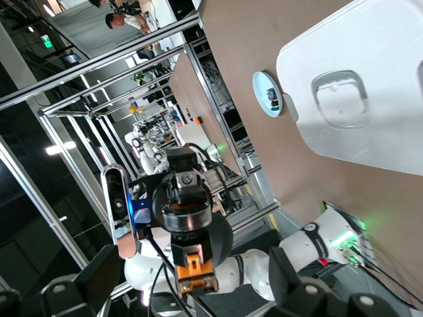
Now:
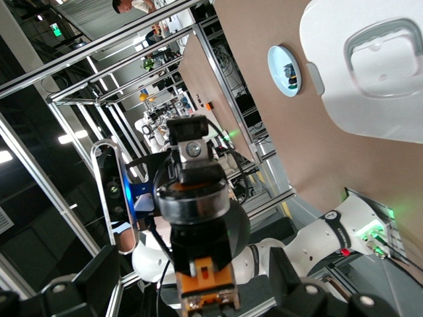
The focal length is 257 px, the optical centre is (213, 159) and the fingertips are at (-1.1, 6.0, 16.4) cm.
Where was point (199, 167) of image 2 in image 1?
[191, 192]
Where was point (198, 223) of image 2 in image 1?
[190, 231]
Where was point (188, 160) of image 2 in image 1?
[183, 186]
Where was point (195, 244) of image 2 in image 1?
[188, 245]
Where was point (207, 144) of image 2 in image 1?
[196, 176]
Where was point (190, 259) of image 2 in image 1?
[184, 256]
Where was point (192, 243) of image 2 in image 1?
[185, 244]
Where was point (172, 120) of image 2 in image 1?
[171, 156]
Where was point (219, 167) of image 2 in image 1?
[204, 192]
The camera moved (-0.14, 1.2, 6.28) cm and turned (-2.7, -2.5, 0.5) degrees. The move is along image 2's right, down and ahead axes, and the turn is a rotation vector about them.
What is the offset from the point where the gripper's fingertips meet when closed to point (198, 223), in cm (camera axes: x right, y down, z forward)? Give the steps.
Match in image 1: (190, 231)
Lens distortion: small
Corrected for the turn = (190, 231) rotated by (2.7, 2.5, -0.5) degrees = (202, 218)
Parallax in y = 218 - 223 = -5 px, too small to triangulate
Depth by eye ≈ 14.5 cm
Right of the camera = (x - centre x) * depth / focal length = (198 - 213) * 14.5 / 257 = -0.8 cm
Down from the camera = (y - centre y) * depth / focal length = (223 - 159) * 14.5 / 257 = 3.6 cm
Offset = (right, down, depth) - fingertips = (-0.8, 3.6, 14.5) - (-1.1, 6.0, 16.4) = (0.3, -2.4, -1.9) cm
If I closed now, would that point be between the fingertips? no
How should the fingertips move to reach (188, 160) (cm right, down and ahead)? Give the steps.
Match in image 1: (183, 186)
Lens distortion: small
Corrected for the turn = (183, 186) rotated by (2.7, 2.5, -0.5) degrees = (195, 174)
Parallax in y = 174 - 160 = 14 px
Pixels from centre = 174 - 159 = 15 px
Depth = (focal length * move down - pixels from centre * move ahead) / parallax = (257 * 1.2 - 15 * 6.28) / 14 = (308.4 - 94.2) / 14 = 214.2 / 14 = 15.3 cm
Right of the camera = (x - centre x) * depth / focal length = (188 - 213) * 15.3 / 257 = -1.5 cm
Down from the camera = (y - centre y) * depth / focal length = (160 - 159) * 15.3 / 257 = 0.1 cm
Offset = (right, down, depth) - fingertips = (-1.5, 0.1, 15.3) - (-1.1, 6.0, 16.4) = (-0.4, -5.9, -1.1) cm
If I closed now, would that point be between the fingertips? no
